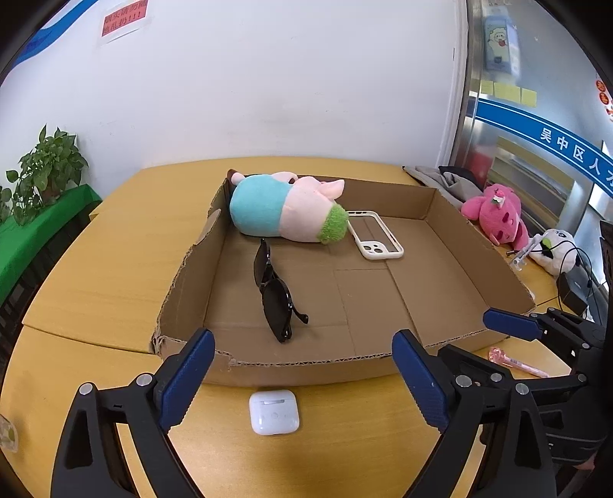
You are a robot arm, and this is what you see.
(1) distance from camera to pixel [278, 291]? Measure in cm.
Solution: Close to 23.6cm.
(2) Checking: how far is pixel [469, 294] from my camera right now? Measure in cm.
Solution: I'd estimate 31.2cm.
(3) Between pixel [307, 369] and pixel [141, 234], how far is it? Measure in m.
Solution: roughly 0.423m
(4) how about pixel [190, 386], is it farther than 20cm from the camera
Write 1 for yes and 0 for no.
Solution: 0
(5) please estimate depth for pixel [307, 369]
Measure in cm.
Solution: Somewhere near 15.3cm.
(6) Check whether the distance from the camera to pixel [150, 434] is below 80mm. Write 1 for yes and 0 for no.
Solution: 1
